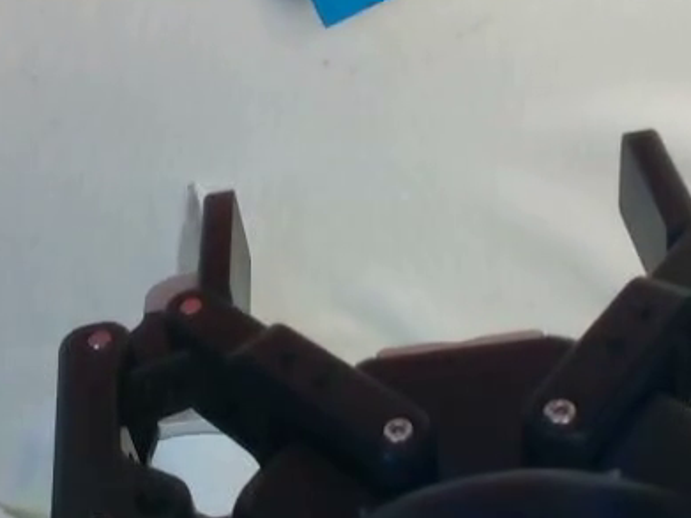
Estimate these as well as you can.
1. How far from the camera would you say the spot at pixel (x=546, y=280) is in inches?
26.0
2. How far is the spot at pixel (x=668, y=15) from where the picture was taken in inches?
22.3
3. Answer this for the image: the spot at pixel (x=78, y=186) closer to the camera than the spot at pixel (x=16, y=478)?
Yes.
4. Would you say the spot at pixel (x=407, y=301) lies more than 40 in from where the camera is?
No.
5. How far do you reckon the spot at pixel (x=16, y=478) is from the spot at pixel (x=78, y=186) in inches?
9.8
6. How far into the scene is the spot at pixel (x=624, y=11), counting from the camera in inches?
22.1
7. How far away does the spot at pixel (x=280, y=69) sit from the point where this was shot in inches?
22.0
